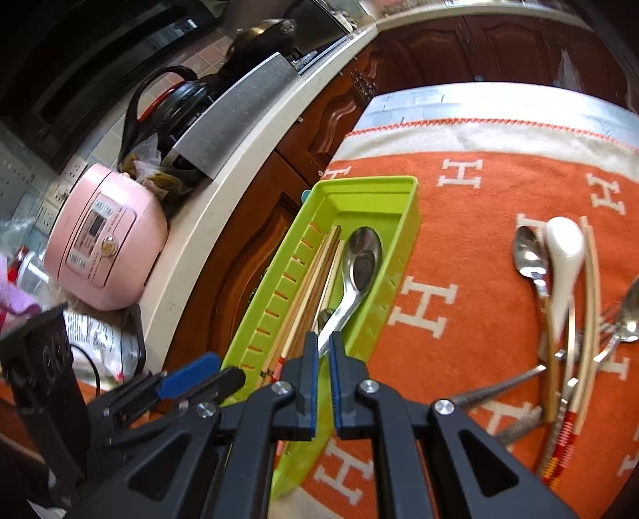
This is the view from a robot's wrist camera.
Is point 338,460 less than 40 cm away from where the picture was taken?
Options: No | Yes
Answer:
Yes
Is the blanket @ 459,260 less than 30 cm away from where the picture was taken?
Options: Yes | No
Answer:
Yes
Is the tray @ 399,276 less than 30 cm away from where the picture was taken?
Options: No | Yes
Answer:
Yes
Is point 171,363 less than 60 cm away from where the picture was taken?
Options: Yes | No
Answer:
Yes
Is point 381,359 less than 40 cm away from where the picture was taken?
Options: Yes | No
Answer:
Yes
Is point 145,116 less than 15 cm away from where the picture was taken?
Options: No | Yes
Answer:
No
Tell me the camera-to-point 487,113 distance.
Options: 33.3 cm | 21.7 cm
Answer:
21.7 cm
